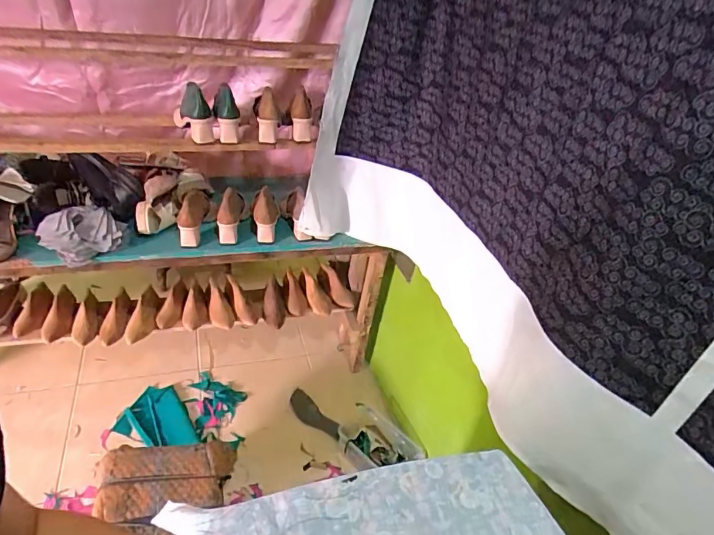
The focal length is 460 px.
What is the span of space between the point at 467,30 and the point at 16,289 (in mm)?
1587

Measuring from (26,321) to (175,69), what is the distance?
0.937 m

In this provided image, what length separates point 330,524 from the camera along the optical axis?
1.906 feet

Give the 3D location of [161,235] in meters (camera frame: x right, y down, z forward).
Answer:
(-0.521, -0.085, 1.186)

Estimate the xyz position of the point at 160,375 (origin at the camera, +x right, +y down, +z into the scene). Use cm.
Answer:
(-70.2, 38.6, 158.9)

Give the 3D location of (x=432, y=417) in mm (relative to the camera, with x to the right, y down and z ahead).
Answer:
(241, 487, 1507)

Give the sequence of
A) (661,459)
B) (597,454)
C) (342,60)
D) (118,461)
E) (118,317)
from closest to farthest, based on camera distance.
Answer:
1. (661,459)
2. (597,454)
3. (118,461)
4. (342,60)
5. (118,317)

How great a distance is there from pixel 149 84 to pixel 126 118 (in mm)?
155

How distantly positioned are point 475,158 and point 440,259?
52.9 cm

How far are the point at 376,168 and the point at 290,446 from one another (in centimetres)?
91.0

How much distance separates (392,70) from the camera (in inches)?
47.18

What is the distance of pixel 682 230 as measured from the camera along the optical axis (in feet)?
1.878

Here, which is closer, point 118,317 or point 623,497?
point 623,497

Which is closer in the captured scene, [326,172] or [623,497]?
[623,497]

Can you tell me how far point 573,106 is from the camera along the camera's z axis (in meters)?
0.758

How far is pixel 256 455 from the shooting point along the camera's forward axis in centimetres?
143.0

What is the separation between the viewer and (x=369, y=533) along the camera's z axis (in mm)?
581

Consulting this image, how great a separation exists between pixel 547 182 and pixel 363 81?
59.4 centimetres

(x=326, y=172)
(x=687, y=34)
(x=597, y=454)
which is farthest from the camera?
(x=326, y=172)

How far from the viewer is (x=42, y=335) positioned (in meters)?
1.394

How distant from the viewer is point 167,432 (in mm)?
1441

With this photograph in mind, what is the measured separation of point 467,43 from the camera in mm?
1041
